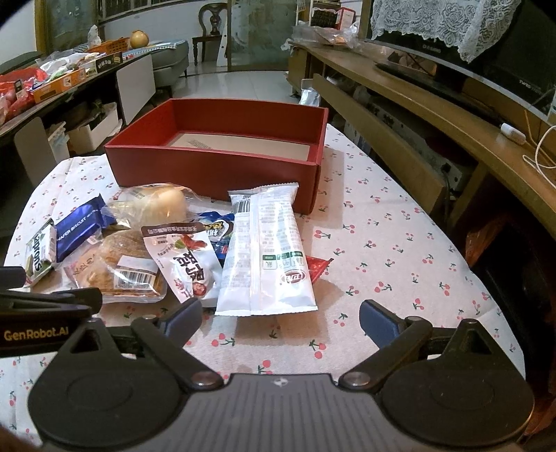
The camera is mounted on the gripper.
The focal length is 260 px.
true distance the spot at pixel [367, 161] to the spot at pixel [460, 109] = 9.9 inches
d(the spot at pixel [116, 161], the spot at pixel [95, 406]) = 13.1 inches
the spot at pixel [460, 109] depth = 14.5 inches
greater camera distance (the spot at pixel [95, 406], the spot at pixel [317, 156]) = the spot at pixel [317, 156]
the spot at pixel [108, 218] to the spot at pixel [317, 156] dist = 9.8 inches
